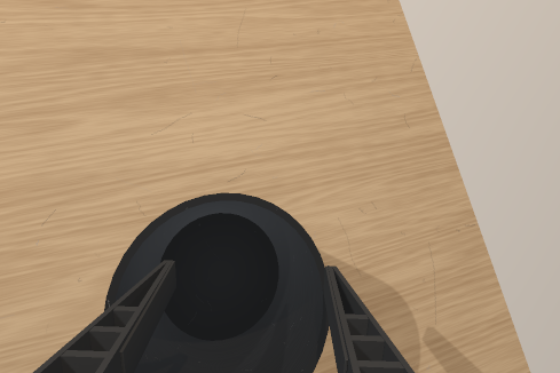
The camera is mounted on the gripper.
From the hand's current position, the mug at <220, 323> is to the left.
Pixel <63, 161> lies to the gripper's left.
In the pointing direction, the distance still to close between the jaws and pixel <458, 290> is 9.6 cm.
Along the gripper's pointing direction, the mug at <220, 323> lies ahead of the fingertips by 5.6 cm.
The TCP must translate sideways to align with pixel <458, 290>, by 13.8 cm to the right.
